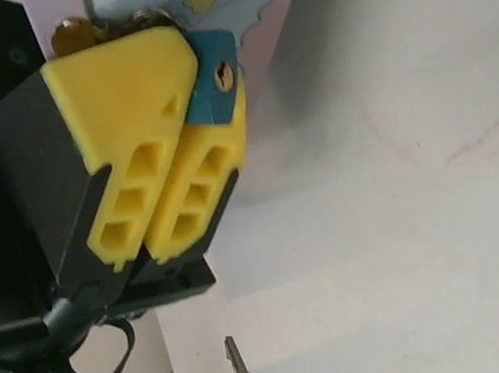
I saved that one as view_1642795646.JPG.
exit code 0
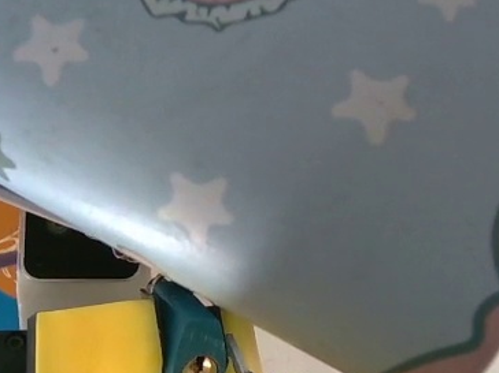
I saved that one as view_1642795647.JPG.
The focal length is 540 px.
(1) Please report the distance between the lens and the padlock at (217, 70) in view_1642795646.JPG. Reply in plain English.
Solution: The camera sees the padlock at (217, 70) in view_1642795646.JPG at a depth of 14.2 centimeters.
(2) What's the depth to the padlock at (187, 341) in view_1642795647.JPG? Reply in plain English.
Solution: The distance from the camera to the padlock at (187, 341) in view_1642795647.JPG is 10.6 centimeters.
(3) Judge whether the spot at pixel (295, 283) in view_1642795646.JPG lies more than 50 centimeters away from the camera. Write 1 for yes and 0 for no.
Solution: 0
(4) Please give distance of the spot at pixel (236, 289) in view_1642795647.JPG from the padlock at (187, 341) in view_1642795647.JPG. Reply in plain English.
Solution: The spot at pixel (236, 289) in view_1642795647.JPG and the padlock at (187, 341) in view_1642795647.JPG sit about 4.9 centimeters from each other.
